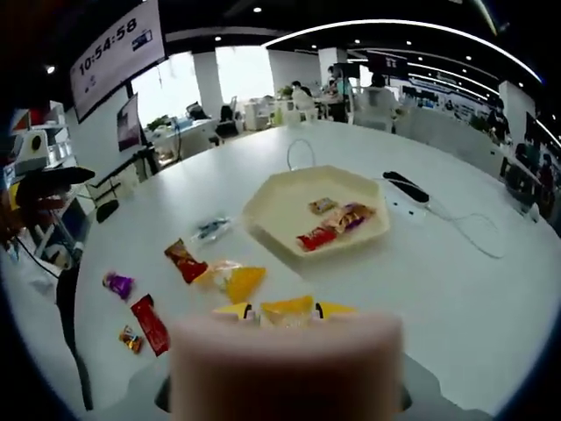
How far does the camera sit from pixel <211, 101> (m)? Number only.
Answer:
3.844
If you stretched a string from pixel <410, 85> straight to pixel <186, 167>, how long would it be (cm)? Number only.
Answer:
672.7
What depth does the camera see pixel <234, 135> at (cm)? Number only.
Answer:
212.0
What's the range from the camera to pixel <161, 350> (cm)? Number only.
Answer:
12.0
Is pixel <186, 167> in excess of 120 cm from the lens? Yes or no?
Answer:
No
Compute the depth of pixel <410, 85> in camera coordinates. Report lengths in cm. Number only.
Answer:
371.4
